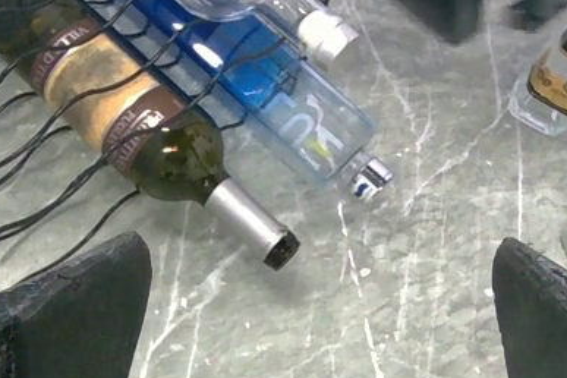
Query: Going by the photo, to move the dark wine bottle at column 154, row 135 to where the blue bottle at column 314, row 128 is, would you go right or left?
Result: right
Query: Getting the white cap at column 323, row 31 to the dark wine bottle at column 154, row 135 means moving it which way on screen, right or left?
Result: left
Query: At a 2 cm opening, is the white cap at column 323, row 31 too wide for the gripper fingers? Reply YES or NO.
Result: YES
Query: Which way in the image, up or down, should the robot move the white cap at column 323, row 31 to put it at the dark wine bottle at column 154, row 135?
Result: down
